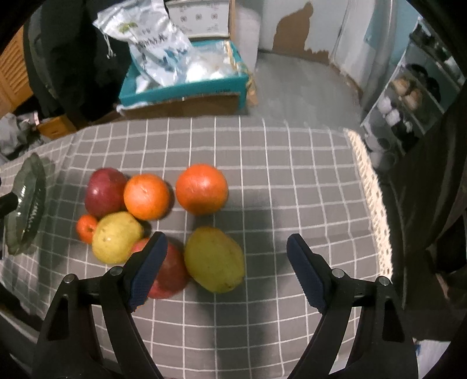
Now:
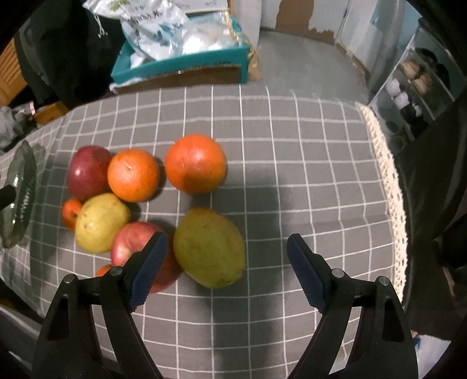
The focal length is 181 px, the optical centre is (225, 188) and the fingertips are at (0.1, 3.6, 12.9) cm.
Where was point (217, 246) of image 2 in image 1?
[222, 257]
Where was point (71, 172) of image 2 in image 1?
[89, 191]
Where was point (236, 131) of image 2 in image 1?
[236, 160]
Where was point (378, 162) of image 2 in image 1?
[363, 183]
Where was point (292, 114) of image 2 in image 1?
[285, 144]
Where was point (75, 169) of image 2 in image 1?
[93, 188]
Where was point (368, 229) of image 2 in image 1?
[353, 243]
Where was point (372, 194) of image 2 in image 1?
[357, 212]
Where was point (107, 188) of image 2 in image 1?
[123, 207]
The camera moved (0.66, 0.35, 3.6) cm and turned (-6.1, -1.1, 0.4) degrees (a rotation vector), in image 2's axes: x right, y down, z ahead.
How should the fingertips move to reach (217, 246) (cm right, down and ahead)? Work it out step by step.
Match in image 1: (222, 257)
Lens distortion: too large to triangulate
Estimated depth ≈ 13.3 cm
Right of the camera ≈ -0.7 cm
Down from the camera ≈ 4.4 cm
Offset = (right, down, depth) - fingertips = (-0.7, 4.4, 13.3) - (0.1, 3.6, 12.9) = (-0.8, 0.8, 0.4) cm
Between the fingers? yes
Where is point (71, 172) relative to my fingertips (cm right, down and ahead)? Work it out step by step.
Match in image 1: (89, 191)
Lens distortion: too large to triangulate
Estimated depth ≈ 15.4 cm
Right of the camera ≈ -18.1 cm
Down from the camera ≈ -1.9 cm
Offset = (right, down, depth) - fingertips = (-18.1, -1.9, 15.4) - (0.1, 3.6, 12.9) = (-18.2, -5.5, 2.5) cm
Between the fingers? no
